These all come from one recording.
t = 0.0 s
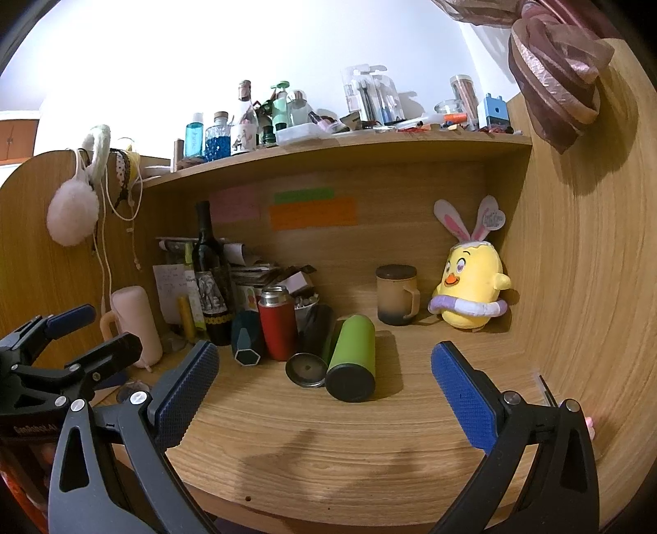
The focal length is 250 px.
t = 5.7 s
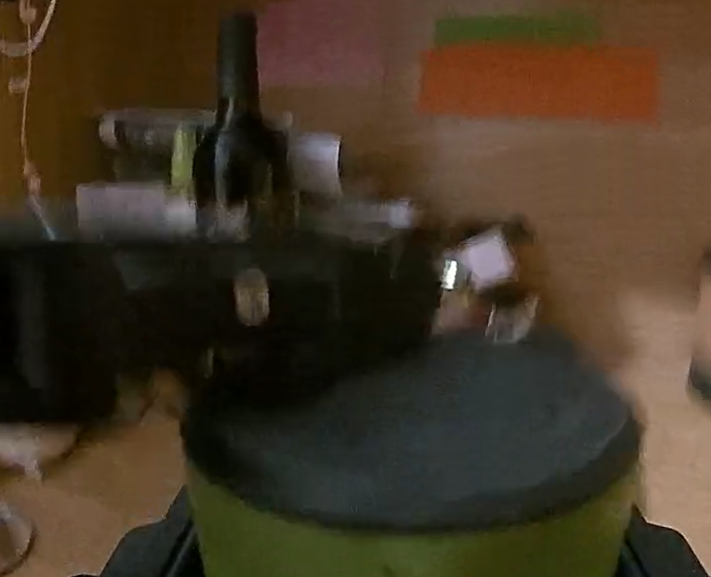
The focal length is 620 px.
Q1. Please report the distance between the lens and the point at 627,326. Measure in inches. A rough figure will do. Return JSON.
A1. {"estimate_in": 20}

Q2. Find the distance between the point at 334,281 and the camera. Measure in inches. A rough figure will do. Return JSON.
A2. {"estimate_in": 4}

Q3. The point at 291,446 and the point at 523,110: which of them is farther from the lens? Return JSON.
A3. {"estimate": "point at 523,110"}

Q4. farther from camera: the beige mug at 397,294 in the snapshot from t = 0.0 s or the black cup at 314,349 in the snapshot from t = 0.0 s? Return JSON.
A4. {"estimate": "beige mug"}

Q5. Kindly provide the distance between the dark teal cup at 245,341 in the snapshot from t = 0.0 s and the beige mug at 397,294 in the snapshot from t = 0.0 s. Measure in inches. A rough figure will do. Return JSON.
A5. {"estimate_in": 12}

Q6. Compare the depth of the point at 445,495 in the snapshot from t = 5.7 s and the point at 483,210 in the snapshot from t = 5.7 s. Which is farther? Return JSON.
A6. {"estimate": "point at 483,210 in the snapshot from t = 5.7 s"}

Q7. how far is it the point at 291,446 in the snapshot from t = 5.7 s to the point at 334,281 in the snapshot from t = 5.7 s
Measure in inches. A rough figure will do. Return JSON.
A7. {"estimate_in": 1}

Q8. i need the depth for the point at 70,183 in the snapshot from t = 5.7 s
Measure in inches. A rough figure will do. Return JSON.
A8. {"estimate_in": 20}

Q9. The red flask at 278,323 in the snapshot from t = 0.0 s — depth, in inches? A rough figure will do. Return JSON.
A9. {"estimate_in": 16}

